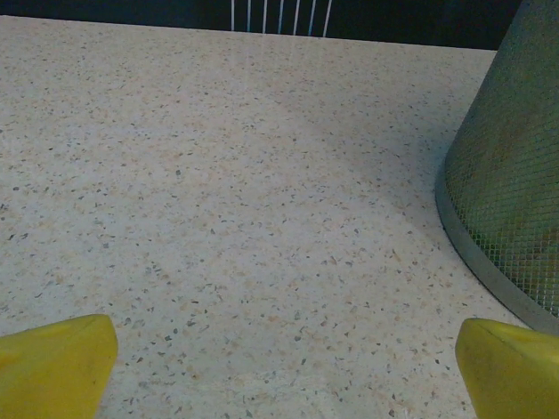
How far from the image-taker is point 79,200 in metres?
0.214

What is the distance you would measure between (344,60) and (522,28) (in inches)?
9.12

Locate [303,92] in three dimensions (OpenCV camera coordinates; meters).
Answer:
(0.022, -0.110, 0.326)

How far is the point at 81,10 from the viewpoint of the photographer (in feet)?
1.243

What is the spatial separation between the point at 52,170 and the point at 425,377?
0.254 metres

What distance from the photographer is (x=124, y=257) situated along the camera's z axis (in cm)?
19.1

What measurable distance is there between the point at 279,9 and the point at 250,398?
1.297 feet

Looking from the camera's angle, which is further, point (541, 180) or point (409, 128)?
point (409, 128)

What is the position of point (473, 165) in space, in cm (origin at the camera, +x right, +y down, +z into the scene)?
(11.9, -2.7, 21.0)

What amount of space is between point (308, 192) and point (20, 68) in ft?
0.924

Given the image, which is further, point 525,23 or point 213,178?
point 213,178

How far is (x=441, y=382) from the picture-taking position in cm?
16.4

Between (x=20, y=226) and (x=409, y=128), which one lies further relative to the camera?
(x=409, y=128)

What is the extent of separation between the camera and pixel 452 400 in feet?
0.520

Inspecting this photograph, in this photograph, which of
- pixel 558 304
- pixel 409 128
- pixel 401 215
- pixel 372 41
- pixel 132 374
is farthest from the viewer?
pixel 372 41

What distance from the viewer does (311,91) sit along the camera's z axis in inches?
13.01

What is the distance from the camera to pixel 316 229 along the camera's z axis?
21.9 cm

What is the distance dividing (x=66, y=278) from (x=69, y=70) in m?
0.223

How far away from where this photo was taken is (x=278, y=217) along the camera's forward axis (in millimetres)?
222

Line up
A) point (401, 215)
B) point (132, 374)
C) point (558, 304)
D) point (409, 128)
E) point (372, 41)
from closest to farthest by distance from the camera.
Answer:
point (132, 374) → point (558, 304) → point (401, 215) → point (409, 128) → point (372, 41)

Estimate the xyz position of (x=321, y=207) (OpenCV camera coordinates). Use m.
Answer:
(0.028, -0.001, 0.231)

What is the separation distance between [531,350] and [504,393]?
0.039ft

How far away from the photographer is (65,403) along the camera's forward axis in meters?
0.075
